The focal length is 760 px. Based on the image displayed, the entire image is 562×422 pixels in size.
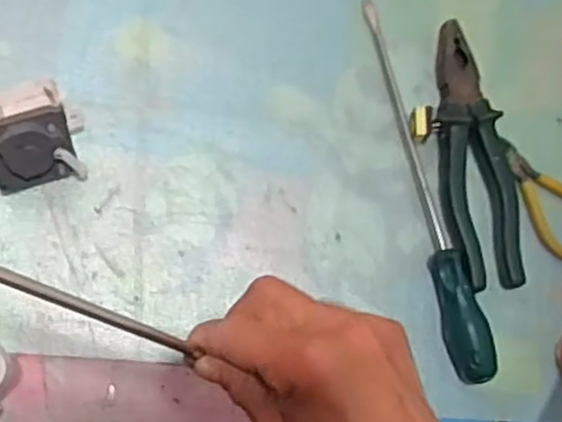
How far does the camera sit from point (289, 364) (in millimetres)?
305

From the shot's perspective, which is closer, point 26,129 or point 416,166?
point 26,129

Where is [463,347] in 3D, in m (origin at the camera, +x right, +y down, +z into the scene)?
(0.126, 0.095, 0.531)

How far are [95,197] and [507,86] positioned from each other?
0.310 m

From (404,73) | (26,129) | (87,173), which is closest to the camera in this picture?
(26,129)

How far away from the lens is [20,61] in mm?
525

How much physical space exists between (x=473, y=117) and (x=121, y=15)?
0.850 feet

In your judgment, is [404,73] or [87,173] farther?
[404,73]

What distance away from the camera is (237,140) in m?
0.537

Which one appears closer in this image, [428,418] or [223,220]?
[428,418]

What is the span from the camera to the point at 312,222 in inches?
21.35

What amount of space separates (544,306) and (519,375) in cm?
5.3

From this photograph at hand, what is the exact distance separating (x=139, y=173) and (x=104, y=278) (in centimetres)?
7.6

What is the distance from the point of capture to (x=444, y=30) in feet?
1.889

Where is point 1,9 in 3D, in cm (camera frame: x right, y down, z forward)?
(-19.3, -13.7, 52.8)

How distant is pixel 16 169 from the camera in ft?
1.571

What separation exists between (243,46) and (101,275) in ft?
0.620

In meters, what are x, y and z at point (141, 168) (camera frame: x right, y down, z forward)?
(-0.097, -0.028, 0.525)

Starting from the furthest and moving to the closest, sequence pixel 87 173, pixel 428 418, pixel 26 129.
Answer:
pixel 87 173
pixel 26 129
pixel 428 418

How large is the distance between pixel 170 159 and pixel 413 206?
17.7 cm

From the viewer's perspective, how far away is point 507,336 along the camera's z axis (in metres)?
0.562

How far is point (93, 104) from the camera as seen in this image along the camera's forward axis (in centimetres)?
52.8

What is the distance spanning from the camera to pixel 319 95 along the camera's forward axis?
1.833 feet
